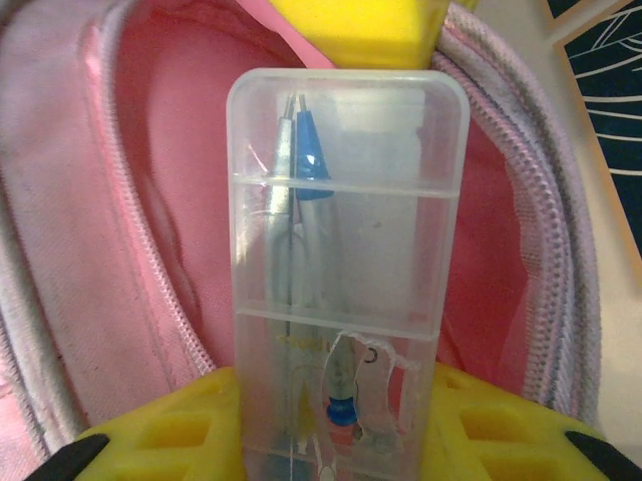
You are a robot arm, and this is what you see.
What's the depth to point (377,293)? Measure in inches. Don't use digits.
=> Three inches.
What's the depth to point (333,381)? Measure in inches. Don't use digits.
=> Three inches.
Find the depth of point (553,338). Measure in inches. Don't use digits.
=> Three inches.
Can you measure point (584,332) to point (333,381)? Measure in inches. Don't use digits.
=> Two inches.
